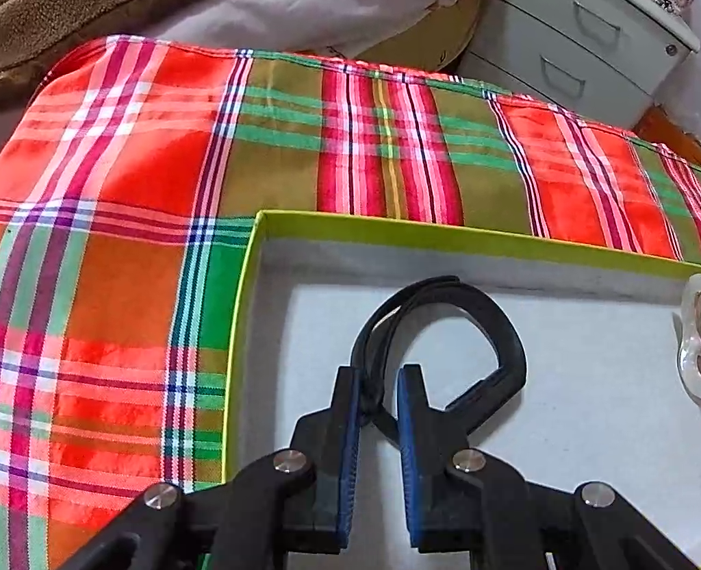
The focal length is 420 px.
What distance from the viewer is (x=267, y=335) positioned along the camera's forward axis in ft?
0.47

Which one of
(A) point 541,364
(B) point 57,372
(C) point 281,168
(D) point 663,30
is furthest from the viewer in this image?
(D) point 663,30

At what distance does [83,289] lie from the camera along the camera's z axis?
13.3 centimetres

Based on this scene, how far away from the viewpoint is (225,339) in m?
0.14

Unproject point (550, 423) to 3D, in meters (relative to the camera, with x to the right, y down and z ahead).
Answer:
(0.078, 0.056, 0.147)

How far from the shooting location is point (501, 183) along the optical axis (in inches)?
8.02

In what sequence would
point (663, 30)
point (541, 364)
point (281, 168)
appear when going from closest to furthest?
1. point (541, 364)
2. point (281, 168)
3. point (663, 30)

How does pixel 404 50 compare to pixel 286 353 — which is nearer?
pixel 286 353

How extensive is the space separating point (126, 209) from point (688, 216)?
0.37 metres

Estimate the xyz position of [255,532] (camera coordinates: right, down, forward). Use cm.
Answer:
(-1.6, 4.0, 5.9)

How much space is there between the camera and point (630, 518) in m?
0.05

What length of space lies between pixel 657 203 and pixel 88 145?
0.36 metres

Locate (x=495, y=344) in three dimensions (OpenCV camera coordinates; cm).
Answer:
(5.5, 2.3, 15.3)

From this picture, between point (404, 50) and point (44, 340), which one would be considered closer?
point (44, 340)

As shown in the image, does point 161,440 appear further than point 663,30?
No

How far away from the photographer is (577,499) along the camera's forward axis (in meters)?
0.06

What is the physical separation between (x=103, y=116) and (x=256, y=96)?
0.264 ft

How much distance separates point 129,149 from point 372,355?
13.7 cm

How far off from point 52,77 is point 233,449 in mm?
237

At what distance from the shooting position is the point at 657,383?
0.17 m

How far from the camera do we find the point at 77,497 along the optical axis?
10.1 cm

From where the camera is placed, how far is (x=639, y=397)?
162 millimetres

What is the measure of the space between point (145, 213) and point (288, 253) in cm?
6.3
